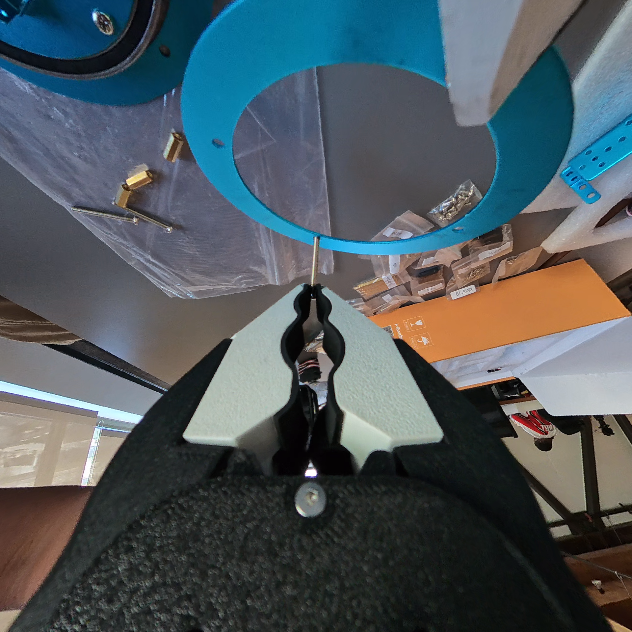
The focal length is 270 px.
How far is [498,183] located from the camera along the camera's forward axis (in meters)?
0.083

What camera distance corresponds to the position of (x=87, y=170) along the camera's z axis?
0.158m

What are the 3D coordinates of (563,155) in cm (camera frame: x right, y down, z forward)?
(6.5, -4.2, 7.0)

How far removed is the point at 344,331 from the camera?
10.0 cm

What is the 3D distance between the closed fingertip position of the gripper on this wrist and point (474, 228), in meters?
0.082

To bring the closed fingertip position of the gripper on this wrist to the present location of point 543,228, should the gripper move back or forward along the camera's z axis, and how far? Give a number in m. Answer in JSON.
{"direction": "forward", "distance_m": 0.121}

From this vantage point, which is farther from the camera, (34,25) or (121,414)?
(121,414)

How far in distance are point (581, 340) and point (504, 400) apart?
8.058 ft

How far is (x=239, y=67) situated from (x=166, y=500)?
0.094 meters

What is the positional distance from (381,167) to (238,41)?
152mm

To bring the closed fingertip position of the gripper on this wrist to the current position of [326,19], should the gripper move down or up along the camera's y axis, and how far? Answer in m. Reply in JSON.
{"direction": "up", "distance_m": 0.042}

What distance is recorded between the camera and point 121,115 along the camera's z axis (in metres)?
0.139

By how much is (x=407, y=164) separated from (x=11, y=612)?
98.84 inches

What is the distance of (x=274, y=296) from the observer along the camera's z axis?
30.7cm

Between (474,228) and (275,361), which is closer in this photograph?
(275,361)

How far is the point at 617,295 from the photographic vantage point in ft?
8.595

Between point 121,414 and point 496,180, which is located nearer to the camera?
point 496,180

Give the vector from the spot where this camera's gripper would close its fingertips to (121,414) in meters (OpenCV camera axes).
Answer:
(-1.653, 0.855, 2.100)

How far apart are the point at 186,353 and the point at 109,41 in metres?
0.365

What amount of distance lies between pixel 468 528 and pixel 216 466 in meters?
0.050

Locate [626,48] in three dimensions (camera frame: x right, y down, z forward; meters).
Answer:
(0.168, -0.145, 0.143)

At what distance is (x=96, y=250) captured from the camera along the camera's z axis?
8.31 inches

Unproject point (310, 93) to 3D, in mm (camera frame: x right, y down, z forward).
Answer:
(-3, -120, 143)

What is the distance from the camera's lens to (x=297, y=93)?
0.465 feet

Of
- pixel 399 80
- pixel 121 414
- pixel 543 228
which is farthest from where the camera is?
pixel 121 414

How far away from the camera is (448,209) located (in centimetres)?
22.6

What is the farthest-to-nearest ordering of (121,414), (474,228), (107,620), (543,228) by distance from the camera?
(121,414) > (543,228) > (474,228) > (107,620)
